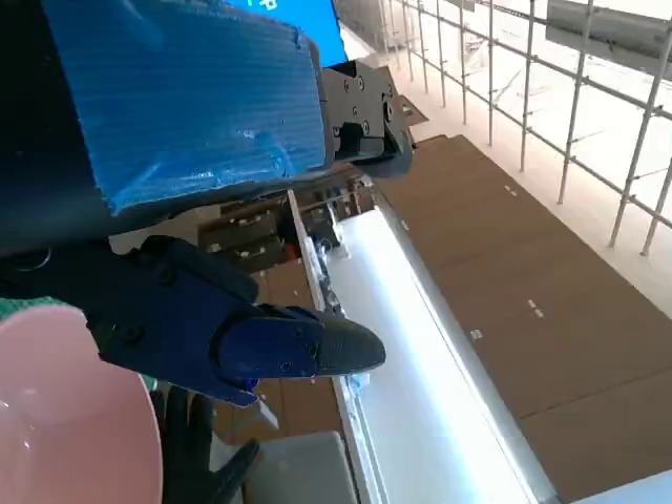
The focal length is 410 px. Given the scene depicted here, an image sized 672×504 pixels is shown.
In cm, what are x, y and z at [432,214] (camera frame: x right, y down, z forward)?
(63.9, -26.2, 270.4)

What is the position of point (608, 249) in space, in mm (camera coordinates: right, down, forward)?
(1746, -34, 2602)

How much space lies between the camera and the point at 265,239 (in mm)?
3108

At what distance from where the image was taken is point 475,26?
146.08 inches

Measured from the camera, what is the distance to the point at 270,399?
203.5cm

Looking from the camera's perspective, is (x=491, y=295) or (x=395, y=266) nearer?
(x=491, y=295)

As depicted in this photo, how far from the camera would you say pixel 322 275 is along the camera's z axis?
2940 mm

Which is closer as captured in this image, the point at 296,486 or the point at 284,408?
the point at 296,486

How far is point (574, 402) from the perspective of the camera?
164.6 cm

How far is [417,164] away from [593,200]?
1266 mm

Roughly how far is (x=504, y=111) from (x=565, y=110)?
2.100ft

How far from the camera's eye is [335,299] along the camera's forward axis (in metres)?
2.766

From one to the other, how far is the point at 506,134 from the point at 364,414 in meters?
2.737

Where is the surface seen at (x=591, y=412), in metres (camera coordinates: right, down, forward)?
(1.010, 0.619, 1.601)

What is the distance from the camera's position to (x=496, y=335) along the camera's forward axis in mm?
1963

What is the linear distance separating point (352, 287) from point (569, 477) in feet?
6.035

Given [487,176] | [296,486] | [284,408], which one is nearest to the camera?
[296,486]

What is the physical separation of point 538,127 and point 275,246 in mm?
2297

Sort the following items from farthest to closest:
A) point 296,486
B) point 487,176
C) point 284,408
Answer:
point 487,176, point 284,408, point 296,486

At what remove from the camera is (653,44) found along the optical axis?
2.202 metres

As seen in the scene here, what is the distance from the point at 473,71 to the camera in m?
3.941

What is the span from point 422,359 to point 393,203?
1.087 m

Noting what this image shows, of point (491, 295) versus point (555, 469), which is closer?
point (555, 469)
